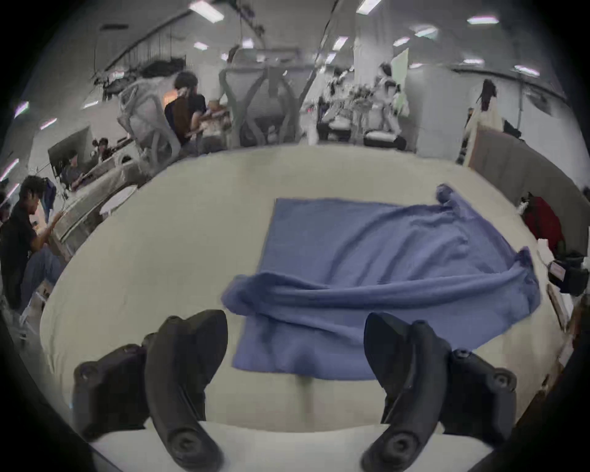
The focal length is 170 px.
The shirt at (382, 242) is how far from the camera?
About 27.2 cm
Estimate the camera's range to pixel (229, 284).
About 23.7 cm
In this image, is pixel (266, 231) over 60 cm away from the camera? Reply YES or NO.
NO
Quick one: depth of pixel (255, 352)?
About 16.4 cm
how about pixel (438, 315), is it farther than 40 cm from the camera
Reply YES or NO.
NO
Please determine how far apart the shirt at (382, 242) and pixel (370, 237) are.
About 2.3 cm
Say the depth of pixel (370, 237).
About 28.6 cm
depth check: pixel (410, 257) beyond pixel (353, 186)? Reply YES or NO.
NO
